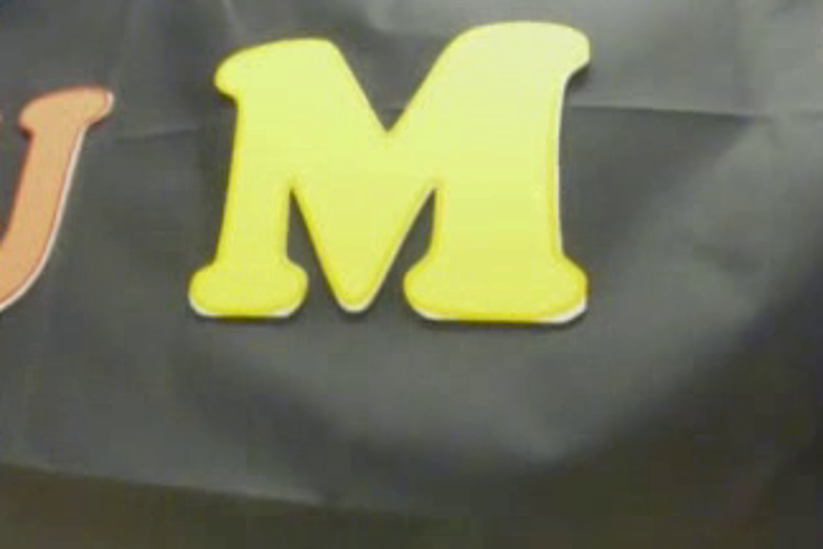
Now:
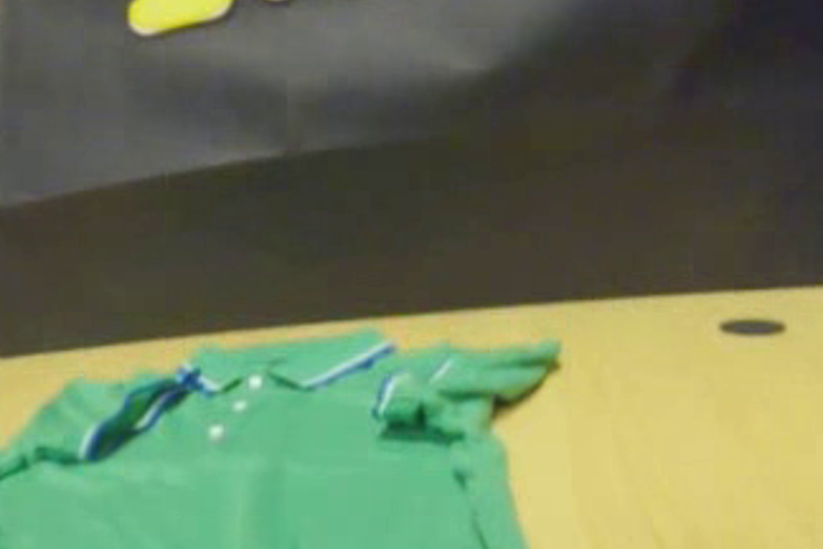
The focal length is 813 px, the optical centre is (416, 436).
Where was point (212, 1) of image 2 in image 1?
[281, 294]
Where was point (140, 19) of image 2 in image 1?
[202, 295]
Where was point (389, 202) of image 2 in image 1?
out of view
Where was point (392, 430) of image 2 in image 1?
out of view
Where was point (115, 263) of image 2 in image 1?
out of view
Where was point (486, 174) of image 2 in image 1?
out of view
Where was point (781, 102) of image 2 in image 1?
out of view
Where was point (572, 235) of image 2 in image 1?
out of view
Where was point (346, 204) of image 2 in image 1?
out of view
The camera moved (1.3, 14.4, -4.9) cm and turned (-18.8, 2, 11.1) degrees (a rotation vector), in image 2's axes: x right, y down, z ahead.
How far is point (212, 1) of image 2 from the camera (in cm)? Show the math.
In image 1: (281, 294)
Lens distortion: too large to triangulate
Estimated depth ≈ 64.7 cm
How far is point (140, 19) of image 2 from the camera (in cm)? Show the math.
In image 1: (202, 295)
Lens distortion: too large to triangulate
Estimated depth ≈ 66.2 cm
